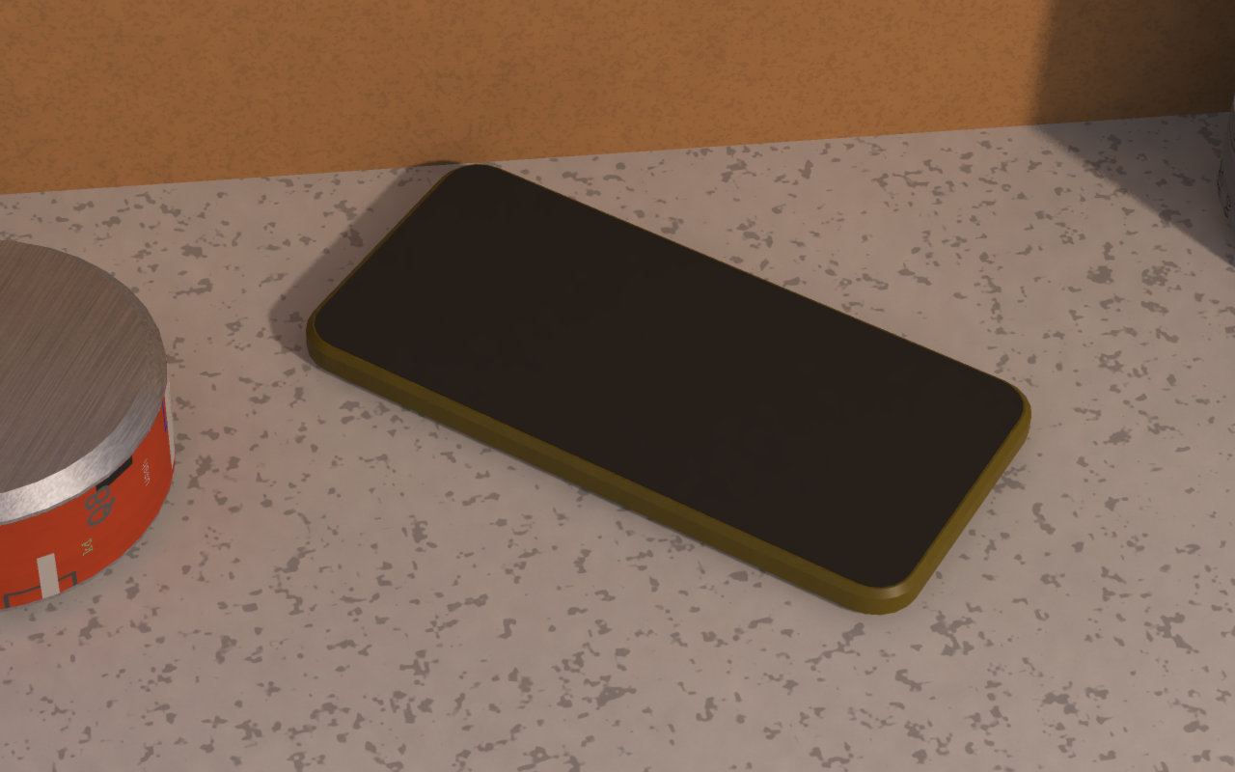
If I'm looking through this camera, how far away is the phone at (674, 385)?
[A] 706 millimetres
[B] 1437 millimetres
A

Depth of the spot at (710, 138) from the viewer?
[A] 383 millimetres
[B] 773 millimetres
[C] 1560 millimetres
B

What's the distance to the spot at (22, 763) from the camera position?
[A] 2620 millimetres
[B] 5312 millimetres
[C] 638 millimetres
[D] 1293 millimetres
C

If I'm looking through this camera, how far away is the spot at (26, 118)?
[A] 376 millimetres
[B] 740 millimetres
B

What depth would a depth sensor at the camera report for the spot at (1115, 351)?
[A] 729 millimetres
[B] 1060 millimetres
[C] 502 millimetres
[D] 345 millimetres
A

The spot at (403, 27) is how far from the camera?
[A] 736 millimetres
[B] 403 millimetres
A

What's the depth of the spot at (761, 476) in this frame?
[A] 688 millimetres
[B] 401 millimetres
A

